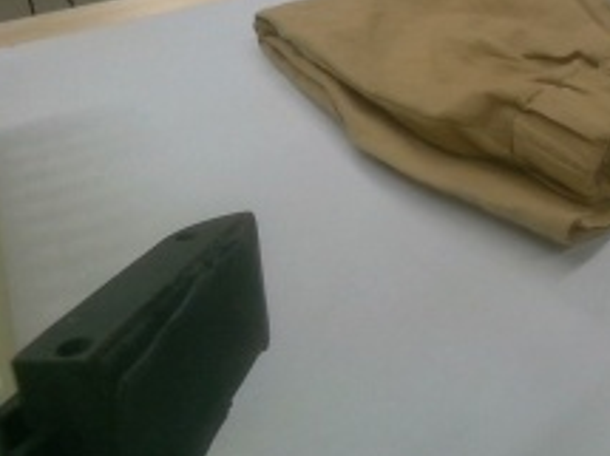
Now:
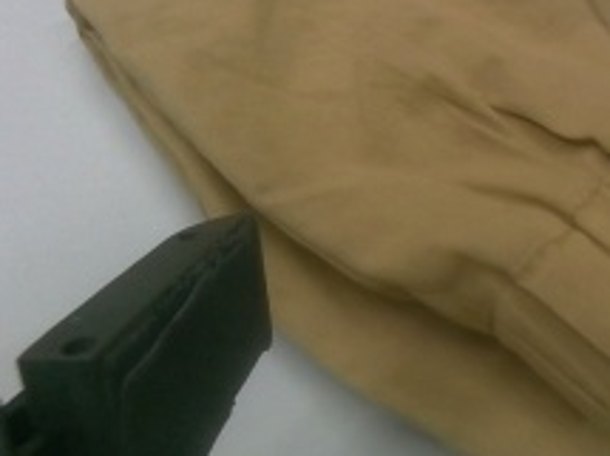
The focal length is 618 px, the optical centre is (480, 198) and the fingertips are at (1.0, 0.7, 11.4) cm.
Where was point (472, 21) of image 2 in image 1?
[508, 20]
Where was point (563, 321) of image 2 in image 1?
[551, 122]
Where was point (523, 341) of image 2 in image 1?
[529, 143]
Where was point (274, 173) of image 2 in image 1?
[378, 80]
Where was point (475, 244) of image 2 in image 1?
[499, 90]
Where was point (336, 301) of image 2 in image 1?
[419, 153]
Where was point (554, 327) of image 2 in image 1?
[546, 127]
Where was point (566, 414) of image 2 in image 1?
[559, 198]
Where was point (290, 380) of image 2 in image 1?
[381, 190]
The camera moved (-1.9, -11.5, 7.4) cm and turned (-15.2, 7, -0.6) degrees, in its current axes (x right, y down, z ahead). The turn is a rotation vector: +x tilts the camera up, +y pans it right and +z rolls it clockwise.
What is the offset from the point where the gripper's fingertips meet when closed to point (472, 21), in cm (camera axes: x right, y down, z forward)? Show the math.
In image 1: (508, 20)
Lens distortion: small
Corrected for the turn = (508, 20) rotated by (15.2, -7, 0.6) degrees = (434, -178)
Parallax in y = -178 - 21 = -199 px
Pixels from centre = -178 - 198 = -376 px
Depth = (focal length × move down - pixels from centre × move ahead) / parallax = (618 × (-11.5) - (-376) × 7.4) / (-199) = (-7107 - (-2782.4)) / (-199) = -4324.6 / (-199) = 21.7 cm
Right of the camera = (x - centre x) × depth / focal length = (472 - 480) × 21.7 / 618 = -0.3 cm
Down from the camera = (y - centre y) × depth / focal length = (21 - 198) × 21.7 / 618 = -6.2 cm
Offset = (right, down, depth) - fingertips = (-0.3, -6.2, 21.7) - (1.0, 0.7, 11.4) = (-1.3, -6.9, 10.3) cm
Between the fingers? no
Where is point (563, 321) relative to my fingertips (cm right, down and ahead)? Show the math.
In image 1: (551, 122)
Lens distortion: small
Corrected for the turn = (551, 122) rotated by (15.2, -7, 0.6) degrees = (479, -53)
Parallax in y = -53 - 321 = -374 px
Pixels from centre = -53 - 198 = -251 px
Depth = (focal length × move down - pixels from centre × move ahead) / parallax = (618 × (-11.5) - (-251) × 7.4) / (-374) = (-7107 - (-1857.4)) / (-374) = -5249.6 / (-374) = 14.0 cm
Right of the camera = (x - centre x) × depth / focal length = (563 - 480) × 14.0 / 618 = 1.9 cm
Down from the camera = (y - centre y) × depth / focal length = (321 - 198) × 14.0 / 618 = 2.8 cm
Offset = (right, down, depth) - fingertips = (1.9, 2.8, 14.0) - (1.0, 0.7, 11.4) = (0.9, 2.1, 2.6) cm
Between the fingers? no
